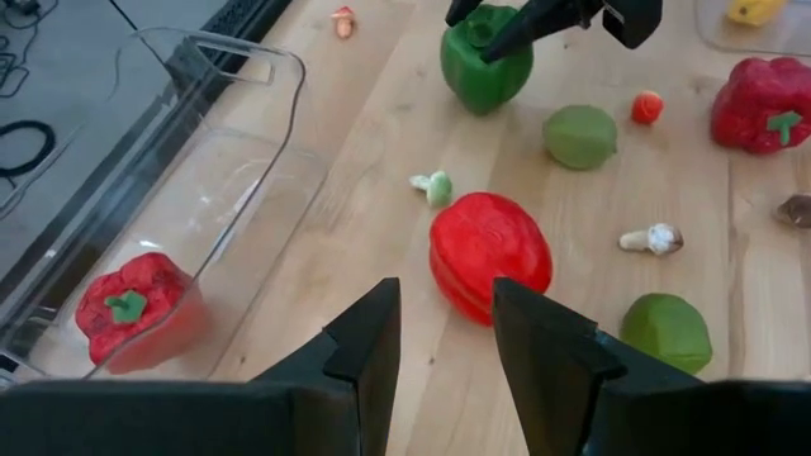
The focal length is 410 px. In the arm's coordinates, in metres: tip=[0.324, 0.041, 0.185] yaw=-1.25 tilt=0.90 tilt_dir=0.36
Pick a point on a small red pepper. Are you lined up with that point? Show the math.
Small red pepper: pixel (133, 295)
Where the gripper would land if lowered vertically: (442, 412)
Error right in the picture ≈ -0.188 m
Error up in the picture ≈ 0.058 m
Picture right, in the arm's axes = (cos(yaw), sin(yaw)) = (cos(-1.25), sin(-1.25)) = (0.315, -0.949)
Picture up, in the arm's axes = (-sin(yaw), cos(yaw)) = (0.949, 0.315)
Move = error right × picture right + error up × picture up = -0.188 × (0.315, -0.949) + 0.058 × (0.949, 0.315) = (-0.004, 0.197) m
New position = tip + move = (0.324, 0.041) + (-0.004, 0.197) = (0.320, 0.238) m
Distance to move = √((-0.004)² + 0.197²) = 0.197 m
Lined up (within 0.02 m)? 0.197 ≥ 0.02, so no
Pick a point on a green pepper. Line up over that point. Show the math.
Green pepper: pixel (485, 84)
Where the gripper would land if lowered vertically: (442, 412)
Error right in the picture ≈ 0.047 m
Error up in the picture ≈ 0.238 m
Picture right, in the arm's axes = (cos(yaw), sin(yaw)) = (cos(-1.25), sin(-1.25)) = (0.315, -0.949)
Picture up, in the arm's axes = (-sin(yaw), cos(yaw)) = (0.949, 0.315)
Move = error right × picture right + error up × picture up = 0.047 × (0.315, -0.949) + 0.238 × (0.949, 0.315) = (0.241, 0.030) m
New position = tip + move = (0.324, 0.041) + (0.241, 0.030) = (0.565, 0.071) m
Distance to move = √(0.241² + 0.030²) = 0.243 m
Lined up before the move (within 0.02 m)? 0.243 ≥ 0.02, so no
